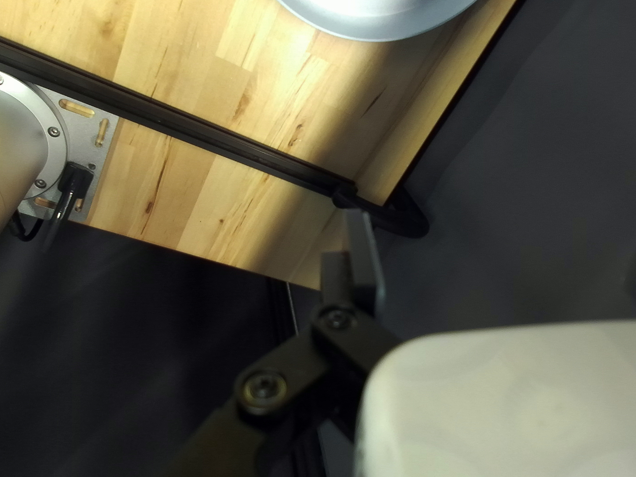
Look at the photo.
camera depth of the spot at pixel [236, 186]: 47.9 centimetres
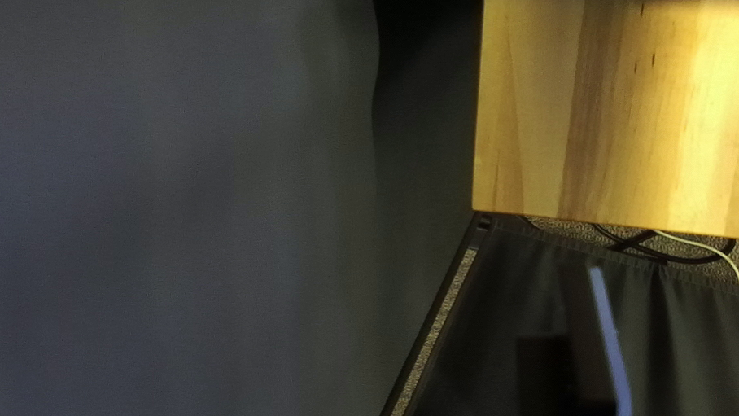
camera depth of the spot at pixel [526, 315]: 93.9 centimetres
